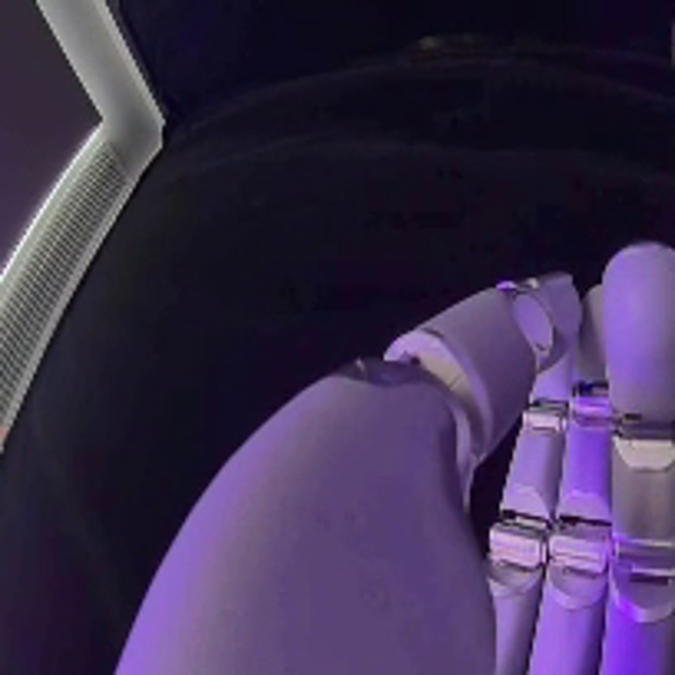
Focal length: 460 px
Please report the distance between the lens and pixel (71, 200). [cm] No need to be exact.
143 cm
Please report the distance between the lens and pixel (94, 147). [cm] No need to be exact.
151 cm
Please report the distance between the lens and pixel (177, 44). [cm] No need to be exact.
155 cm
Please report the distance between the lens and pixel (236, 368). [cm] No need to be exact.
81 cm
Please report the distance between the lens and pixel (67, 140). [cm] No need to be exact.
147 cm
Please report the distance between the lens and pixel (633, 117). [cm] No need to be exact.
73 cm
